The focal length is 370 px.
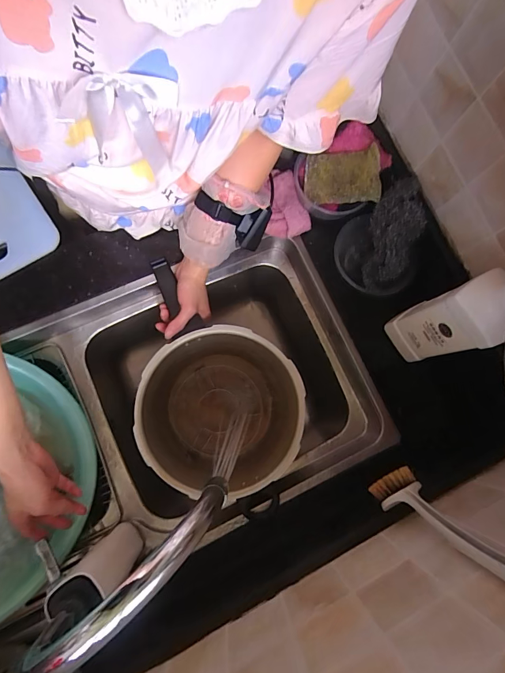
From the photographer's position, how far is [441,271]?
58.8 cm

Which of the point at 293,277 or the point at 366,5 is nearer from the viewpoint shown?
the point at 366,5

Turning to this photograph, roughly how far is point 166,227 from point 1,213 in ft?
0.831

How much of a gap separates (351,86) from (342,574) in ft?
1.752

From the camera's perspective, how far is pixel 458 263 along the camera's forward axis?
22.20 inches

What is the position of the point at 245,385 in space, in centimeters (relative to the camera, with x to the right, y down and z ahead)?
(-1.2, 9.2, 69.4)

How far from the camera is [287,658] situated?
351 millimetres

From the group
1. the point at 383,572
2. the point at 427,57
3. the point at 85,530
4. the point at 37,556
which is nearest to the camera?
the point at 383,572

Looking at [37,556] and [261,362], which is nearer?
[37,556]

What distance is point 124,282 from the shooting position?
0.612m

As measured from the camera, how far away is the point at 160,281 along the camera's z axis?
60.4 centimetres

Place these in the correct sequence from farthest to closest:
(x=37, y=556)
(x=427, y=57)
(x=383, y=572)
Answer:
1. (x=37, y=556)
2. (x=427, y=57)
3. (x=383, y=572)

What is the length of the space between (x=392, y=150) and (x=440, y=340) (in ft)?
1.032

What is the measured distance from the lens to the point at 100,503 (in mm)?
595

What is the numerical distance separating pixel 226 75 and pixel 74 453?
57.0cm

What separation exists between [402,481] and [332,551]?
0.137 metres

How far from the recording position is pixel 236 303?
2.739 feet

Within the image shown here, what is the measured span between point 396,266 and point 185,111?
0.410 meters

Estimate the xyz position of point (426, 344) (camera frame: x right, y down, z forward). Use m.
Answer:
(0.258, 0.012, 0.546)

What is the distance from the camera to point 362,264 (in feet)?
2.099

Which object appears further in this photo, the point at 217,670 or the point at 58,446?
the point at 58,446

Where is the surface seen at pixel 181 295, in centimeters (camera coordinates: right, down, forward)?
(-11.0, -6.3, 57.3)

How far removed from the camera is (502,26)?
38.2 centimetres
